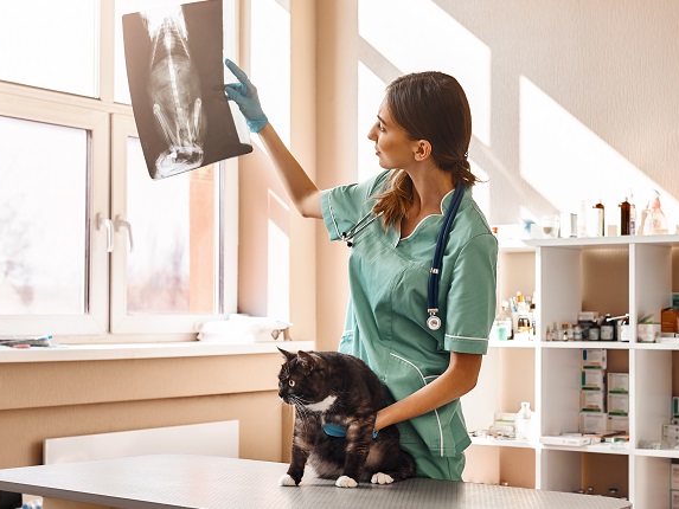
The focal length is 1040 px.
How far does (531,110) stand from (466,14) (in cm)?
54

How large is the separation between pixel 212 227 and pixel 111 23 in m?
0.99

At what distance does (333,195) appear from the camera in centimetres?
220

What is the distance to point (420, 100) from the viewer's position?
6.24 feet

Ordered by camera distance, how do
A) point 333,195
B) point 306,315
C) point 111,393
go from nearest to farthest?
point 333,195 < point 111,393 < point 306,315

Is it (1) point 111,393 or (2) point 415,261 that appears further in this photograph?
(1) point 111,393

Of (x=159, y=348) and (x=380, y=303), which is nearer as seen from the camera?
(x=380, y=303)

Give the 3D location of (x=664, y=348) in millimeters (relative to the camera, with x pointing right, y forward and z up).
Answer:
(1127, 3594, -327)

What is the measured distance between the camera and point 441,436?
6.22ft

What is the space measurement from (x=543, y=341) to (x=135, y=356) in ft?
4.91

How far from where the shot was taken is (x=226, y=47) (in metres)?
4.56

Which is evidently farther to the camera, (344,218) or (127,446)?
(127,446)

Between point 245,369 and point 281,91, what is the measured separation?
1.27 meters

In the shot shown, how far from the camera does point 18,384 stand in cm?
346

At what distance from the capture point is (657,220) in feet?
12.3

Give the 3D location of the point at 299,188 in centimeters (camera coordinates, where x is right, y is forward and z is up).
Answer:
(-9, 236, 15)

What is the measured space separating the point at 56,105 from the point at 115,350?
99 centimetres

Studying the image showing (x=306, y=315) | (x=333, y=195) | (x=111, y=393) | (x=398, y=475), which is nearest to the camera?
(x=398, y=475)

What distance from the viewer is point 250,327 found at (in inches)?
171

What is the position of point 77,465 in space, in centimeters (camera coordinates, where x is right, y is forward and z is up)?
(-53, 212, -43)

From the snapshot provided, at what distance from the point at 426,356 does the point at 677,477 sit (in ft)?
7.30

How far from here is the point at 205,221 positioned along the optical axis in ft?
15.1

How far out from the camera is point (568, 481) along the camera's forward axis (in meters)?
3.93
